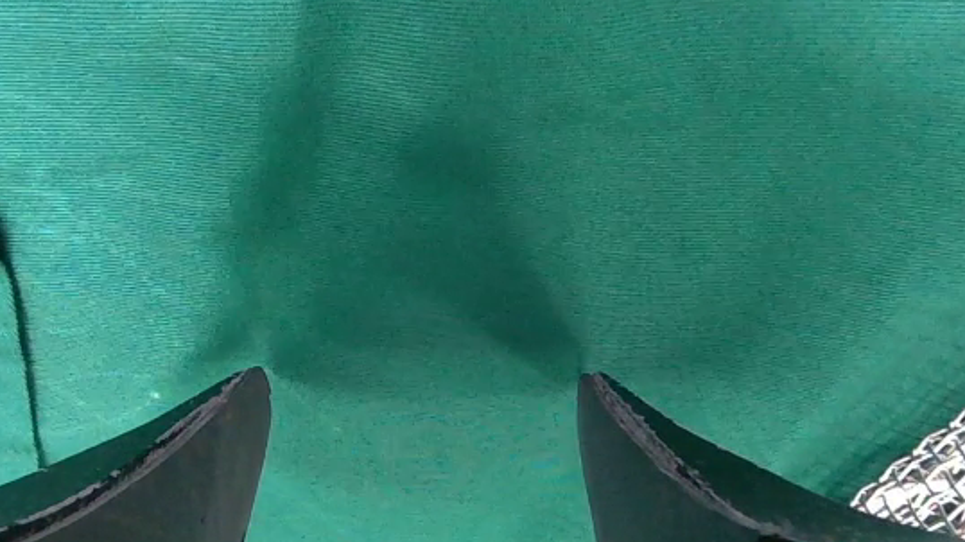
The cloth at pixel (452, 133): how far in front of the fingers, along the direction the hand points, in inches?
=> 0.8 in more.
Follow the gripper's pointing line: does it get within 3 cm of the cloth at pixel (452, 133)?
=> no
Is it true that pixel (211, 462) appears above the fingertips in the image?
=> No.
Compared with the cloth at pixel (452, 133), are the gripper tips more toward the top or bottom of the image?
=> The gripper tips are nearer the bottom of the image than the cloth at pixel (452, 133).
